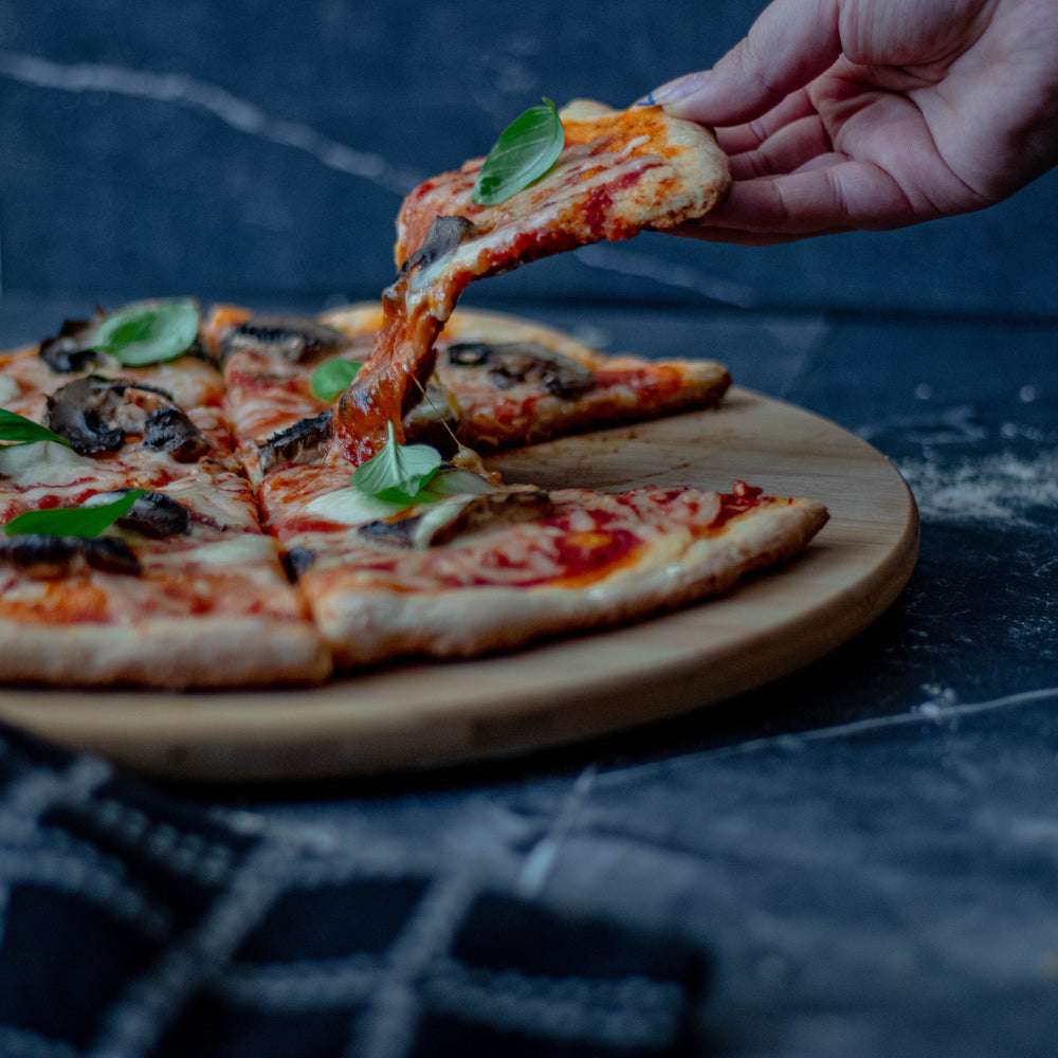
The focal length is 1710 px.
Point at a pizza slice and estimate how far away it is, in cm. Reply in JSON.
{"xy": [522, 561], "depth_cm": 46.4}
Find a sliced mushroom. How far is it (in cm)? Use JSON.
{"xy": [459, 518], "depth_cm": 47.4}
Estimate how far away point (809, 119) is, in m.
0.67
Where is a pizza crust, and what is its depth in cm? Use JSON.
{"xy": [559, 605], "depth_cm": 44.4}
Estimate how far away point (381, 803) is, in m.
0.41
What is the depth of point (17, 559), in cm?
44.7
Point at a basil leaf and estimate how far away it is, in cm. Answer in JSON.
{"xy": [521, 154], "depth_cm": 56.6}
